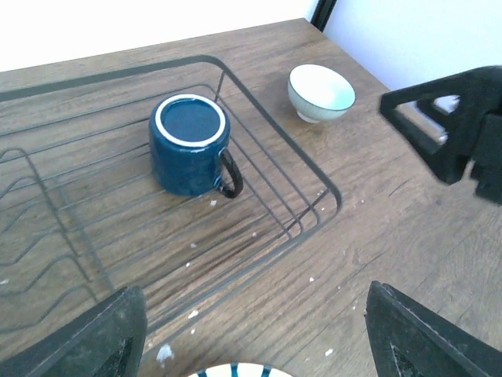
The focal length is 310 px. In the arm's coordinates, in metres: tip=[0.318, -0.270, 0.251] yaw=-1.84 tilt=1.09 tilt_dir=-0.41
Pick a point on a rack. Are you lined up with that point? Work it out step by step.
Rack: at (91, 228)
Spot straight below the gripper: below the picture
Error right in the picture ≈ -0.128 m
Error up in the picture ≈ 0.140 m
Picture right, in the arm's axes = (cos(yaw), sin(yaw)) = (cos(-1.84), sin(-1.84)) = (-0.266, -0.964)
Picture up, in the arm's axes = (-sin(yaw), cos(yaw)) = (0.964, -0.266)
Move = error right * picture right + error up * picture up = -0.128 * (-0.266, -0.964) + 0.140 * (0.964, -0.266) = (0.169, 0.086) m
Target = tip + move = (0.318, -0.270) + (0.169, 0.086) = (0.487, -0.184) m
Length of the move = sqrt(0.169^2 + 0.086^2) = 0.190 m
Lined up (within 0.02 m)? 0.190 >= 0.02, so no
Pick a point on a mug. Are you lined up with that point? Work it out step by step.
Mug: at (189, 127)
Spot straight below the gripper: below the picture
Error right in the picture ≈ -0.036 m
Error up in the picture ≈ 0.209 m
Picture right, in the arm's axes = (cos(yaw), sin(yaw)) = (cos(-1.84), sin(-1.84)) = (-0.266, -0.964)
Picture up, in the arm's axes = (-sin(yaw), cos(yaw)) = (0.964, -0.266)
Move = error right * picture right + error up * picture up = -0.036 * (-0.266, -0.964) + 0.209 * (0.964, -0.266) = (0.211, -0.021) m
Target = tip + move = (0.318, -0.270) + (0.211, -0.021) = (0.529, -0.291) m
Length of the move = sqrt(0.211^2 + (-0.021)^2) = 0.212 m
Lined up (within 0.02 m)? 0.212 >= 0.02, so no
